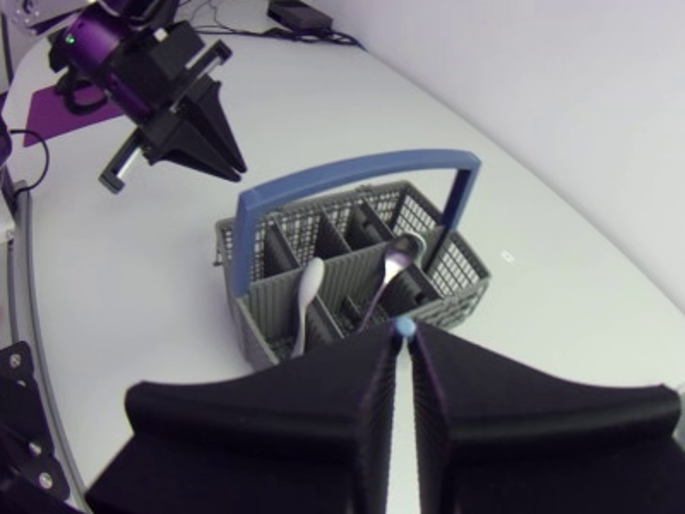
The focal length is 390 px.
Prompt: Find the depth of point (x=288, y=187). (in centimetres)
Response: Roughly 24 centimetres.

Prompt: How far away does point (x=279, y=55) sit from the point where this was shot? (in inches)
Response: 35 inches, roughly.

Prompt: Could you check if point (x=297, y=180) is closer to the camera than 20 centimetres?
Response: No.

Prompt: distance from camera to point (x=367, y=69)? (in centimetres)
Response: Maybe 93 centimetres.

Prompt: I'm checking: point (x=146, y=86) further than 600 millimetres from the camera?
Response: No.

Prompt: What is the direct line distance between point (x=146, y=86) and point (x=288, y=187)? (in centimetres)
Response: Estimated: 13 centimetres.

